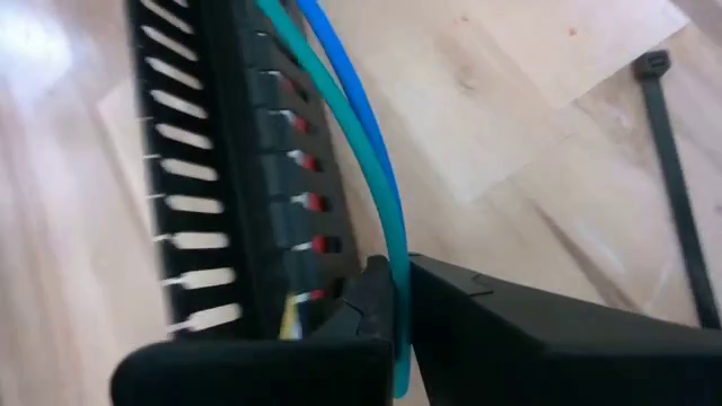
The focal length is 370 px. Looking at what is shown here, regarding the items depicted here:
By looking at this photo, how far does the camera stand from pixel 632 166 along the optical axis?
0.115m

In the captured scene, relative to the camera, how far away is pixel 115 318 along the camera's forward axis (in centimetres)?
18.1

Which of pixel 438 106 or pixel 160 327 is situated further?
pixel 160 327

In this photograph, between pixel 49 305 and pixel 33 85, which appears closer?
pixel 49 305

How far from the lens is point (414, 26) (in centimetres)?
14.4

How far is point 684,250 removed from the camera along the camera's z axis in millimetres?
108

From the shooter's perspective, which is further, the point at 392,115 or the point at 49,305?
the point at 49,305

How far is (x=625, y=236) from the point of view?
11.4 centimetres

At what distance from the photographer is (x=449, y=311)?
0.071 metres

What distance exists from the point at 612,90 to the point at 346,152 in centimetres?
9.5

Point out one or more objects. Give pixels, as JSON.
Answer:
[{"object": "green wire", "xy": [373, 169]}]

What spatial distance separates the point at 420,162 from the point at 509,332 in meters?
0.093

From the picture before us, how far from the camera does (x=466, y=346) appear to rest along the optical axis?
65 millimetres

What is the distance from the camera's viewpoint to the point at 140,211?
183 millimetres

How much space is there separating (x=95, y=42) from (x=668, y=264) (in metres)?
0.288

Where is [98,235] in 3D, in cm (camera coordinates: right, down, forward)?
(-14.0, 1.6, 19.1)

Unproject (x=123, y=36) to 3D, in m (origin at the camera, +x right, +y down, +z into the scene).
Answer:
(-0.133, -0.094, 0.200)

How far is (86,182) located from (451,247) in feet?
0.649
